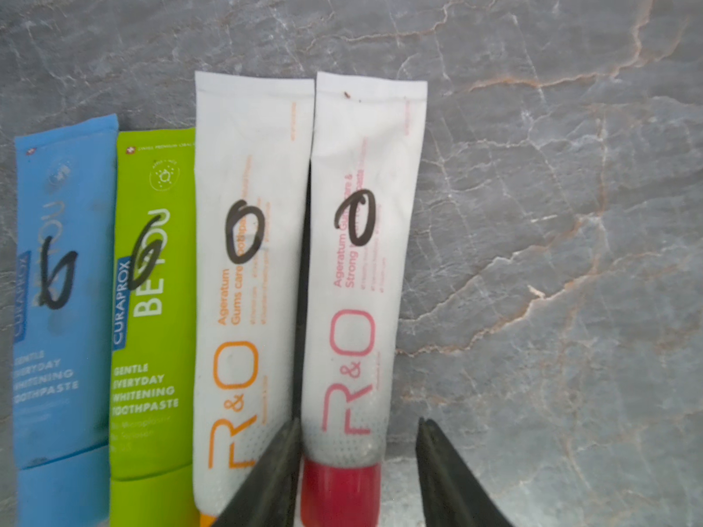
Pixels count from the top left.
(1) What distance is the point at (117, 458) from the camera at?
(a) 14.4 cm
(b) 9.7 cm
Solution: (b) 9.7 cm
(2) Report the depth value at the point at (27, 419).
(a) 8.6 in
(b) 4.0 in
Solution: (b) 4.0 in
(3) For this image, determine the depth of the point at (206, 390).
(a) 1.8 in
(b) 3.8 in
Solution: (b) 3.8 in
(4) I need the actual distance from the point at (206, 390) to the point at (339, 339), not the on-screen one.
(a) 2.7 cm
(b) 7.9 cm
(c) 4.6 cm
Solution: (c) 4.6 cm
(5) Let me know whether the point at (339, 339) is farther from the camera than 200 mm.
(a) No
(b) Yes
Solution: (a) No
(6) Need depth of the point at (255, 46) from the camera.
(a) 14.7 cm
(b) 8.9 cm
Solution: (a) 14.7 cm
